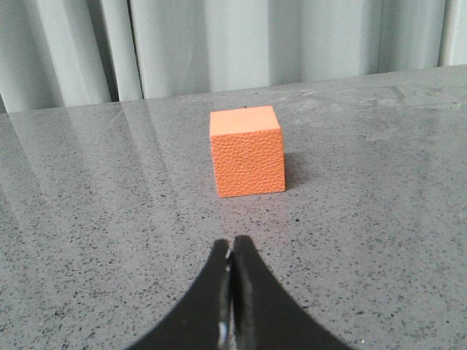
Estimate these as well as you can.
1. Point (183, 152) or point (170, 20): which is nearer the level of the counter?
Point (183, 152)
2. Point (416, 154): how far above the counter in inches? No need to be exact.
~0 inches
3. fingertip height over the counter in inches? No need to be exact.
~3 inches
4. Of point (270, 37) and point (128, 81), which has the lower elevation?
Point (128, 81)
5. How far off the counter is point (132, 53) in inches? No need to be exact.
~3 inches
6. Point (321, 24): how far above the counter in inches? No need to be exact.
~4 inches
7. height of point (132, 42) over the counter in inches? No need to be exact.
~4 inches
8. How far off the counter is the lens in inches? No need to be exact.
~6 inches
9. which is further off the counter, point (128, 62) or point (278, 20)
Point (278, 20)
